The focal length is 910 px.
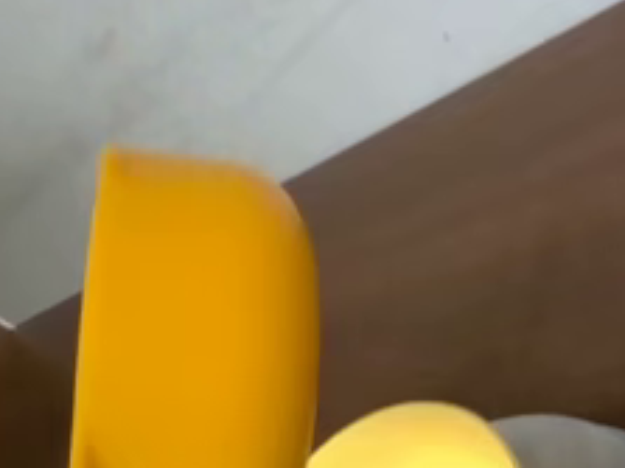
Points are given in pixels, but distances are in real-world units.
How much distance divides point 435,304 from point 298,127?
21.6cm

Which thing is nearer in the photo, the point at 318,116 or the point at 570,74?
the point at 570,74

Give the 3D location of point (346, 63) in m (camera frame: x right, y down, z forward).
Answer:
(0.017, -0.105, 0.597)

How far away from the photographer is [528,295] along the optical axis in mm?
438

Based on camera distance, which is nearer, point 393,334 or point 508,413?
point 508,413

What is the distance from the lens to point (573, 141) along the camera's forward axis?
1.575 ft

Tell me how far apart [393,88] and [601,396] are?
11.13 inches

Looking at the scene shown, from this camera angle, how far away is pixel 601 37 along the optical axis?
516mm

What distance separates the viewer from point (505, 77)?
559 millimetres

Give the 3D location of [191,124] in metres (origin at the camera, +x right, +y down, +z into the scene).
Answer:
(-0.090, -0.080, 0.676)

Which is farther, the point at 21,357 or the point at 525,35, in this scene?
the point at 21,357

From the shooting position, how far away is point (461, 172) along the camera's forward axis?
0.535 metres

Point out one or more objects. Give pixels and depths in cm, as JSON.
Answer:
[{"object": "scoop", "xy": [189, 379], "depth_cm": 10.4}]

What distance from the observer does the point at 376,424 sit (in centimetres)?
31.4

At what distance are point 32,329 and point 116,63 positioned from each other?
448 mm

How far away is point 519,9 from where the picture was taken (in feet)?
1.766

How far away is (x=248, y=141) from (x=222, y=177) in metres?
0.564

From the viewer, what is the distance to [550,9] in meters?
0.534
